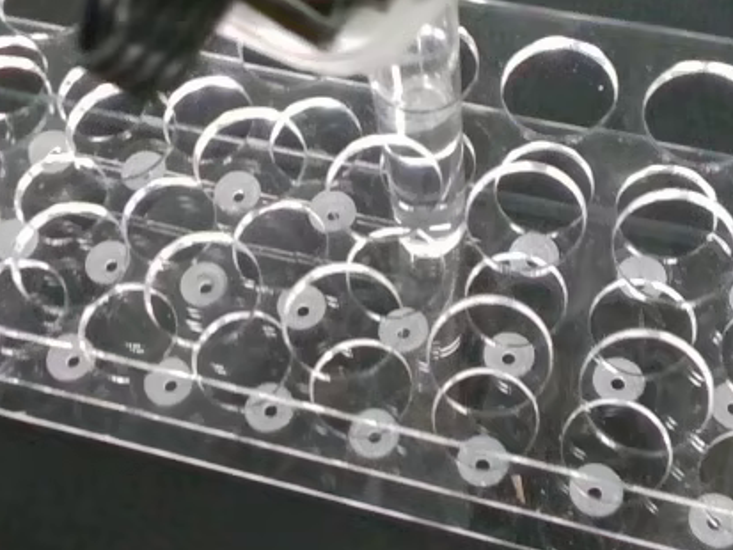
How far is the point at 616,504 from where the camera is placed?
0.221 metres

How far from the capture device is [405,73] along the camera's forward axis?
0.182 m

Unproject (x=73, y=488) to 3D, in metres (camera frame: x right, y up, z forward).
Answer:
(-0.064, -0.047, 0.234)

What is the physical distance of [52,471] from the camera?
23.6 cm

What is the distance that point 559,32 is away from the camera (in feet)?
0.619

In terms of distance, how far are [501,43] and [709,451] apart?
0.094m

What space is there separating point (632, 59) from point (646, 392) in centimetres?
7.6

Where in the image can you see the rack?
(311, 352)

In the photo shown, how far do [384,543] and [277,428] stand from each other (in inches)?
1.34

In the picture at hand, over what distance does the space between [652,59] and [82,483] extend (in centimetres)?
14.5

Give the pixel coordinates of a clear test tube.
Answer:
[421, 139]

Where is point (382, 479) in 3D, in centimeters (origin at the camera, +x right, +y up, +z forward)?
(0.3, -4.4, 22.8)

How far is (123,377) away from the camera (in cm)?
24.3

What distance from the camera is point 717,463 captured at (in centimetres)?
22.0

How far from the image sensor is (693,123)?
260mm

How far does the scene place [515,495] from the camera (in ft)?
0.735
